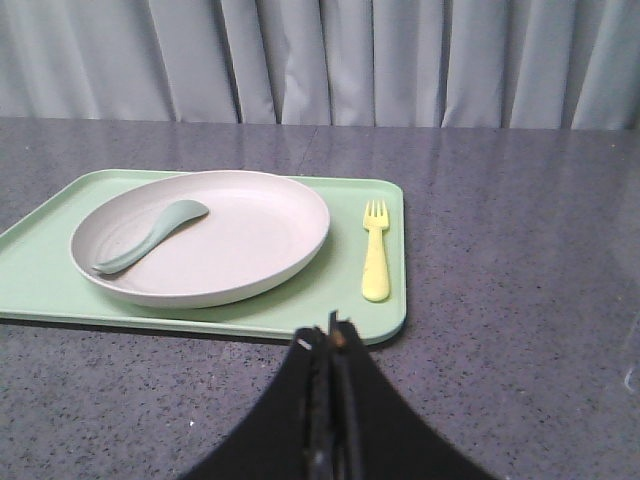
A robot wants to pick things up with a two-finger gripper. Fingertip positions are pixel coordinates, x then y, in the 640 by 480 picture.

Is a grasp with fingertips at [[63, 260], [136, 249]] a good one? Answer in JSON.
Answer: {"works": true}

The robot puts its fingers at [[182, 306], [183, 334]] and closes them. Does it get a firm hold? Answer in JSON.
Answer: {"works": true}

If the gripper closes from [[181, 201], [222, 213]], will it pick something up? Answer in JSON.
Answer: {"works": false, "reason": "slips"}

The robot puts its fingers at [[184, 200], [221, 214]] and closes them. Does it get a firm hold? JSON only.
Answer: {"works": false, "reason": "slips"}

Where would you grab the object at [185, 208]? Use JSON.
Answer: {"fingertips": [[153, 216], [192, 230]]}

